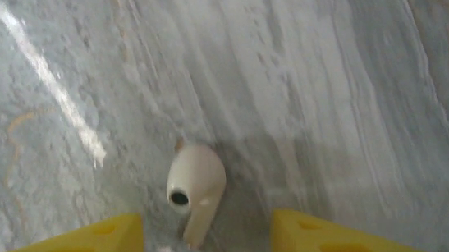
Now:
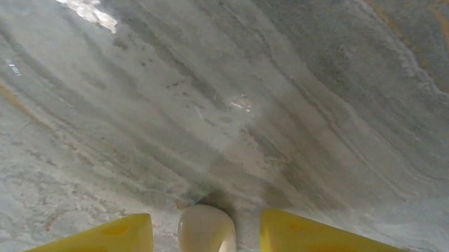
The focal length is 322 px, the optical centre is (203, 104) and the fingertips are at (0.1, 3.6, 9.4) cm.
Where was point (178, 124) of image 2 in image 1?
[233, 48]
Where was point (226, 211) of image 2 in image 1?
[224, 165]
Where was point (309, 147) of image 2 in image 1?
[327, 118]
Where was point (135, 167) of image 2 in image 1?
[165, 79]
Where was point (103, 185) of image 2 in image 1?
[117, 89]
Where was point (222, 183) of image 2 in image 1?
[236, 133]
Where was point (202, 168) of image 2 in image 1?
[226, 107]
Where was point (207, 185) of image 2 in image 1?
[220, 130]
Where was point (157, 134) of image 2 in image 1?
[209, 52]
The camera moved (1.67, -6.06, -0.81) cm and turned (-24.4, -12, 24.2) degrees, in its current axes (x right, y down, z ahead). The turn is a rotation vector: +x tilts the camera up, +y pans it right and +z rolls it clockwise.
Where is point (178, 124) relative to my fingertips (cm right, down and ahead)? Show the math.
Match in image 1: (233, 48)
Lens distortion: small
Corrected for the turn = (233, 48) rotated by (24.4, 12, -24.2) degrees = (249, -143)
Disparity in y = -143 − 124 = -267 px
Pixels from centre = -143 − 104 = -247 px
Depth = (focal length × move down − pixels from centre × move ahead) / disparity = (322 × (-6.06) − (-247) × (-0.81)) / (-267) = (-1951.32 − 200.07) / (-267) = -2151.39 / (-267) = 8.1 cm
Right of the camera = (x − centre x) × depth / focal length = (178 − 203) × 8.1 / 322 = -0.6 cm
Down from the camera = (y − centre y) × depth / focal length = (124 − 104) × 8.1 / 322 = 0.5 cm
Offset = (right, down, depth) − fingertips = (-0.6, 0.5, 8.1) − (0.1, 3.6, 9.4) = (-0.7, -3.1, -1.3) cm
If I closed now, would that point be between the fingertips? no
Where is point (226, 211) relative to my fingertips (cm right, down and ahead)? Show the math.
Match in image 1: (224, 165)
Lens distortion: small
Corrected for the turn = (224, 165) rotated by (24.4, 12, -24.2) degrees = (289, -1)
Disparity in y = -1 − 211 = -212 px
Pixels from centre = -1 − 104 = -105 px
Depth = (focal length × move down − pixels from centre × move ahead) / disparity = (322 × (-6.06) − (-105) × (-0.81)) / (-212) = (-1951.32 − 85.05) / (-212) = -2036.37 / (-212) = 9.6 cm
Right of the camera = (x − centre x) × depth / focal length = (226 − 203) × 9.6 / 322 = 0.7 cm
Down from the camera = (y − centre y) × depth / focal length = (211 − 104) × 9.6 / 322 = 3.2 cm
Offset = (right, down, depth) − fingertips = (0.7, 3.2, 9.6) − (0.1, 3.6, 9.4) = (0.6, -0.4, 0.2) cm
If I closed now, would that point be between the fingertips? yes
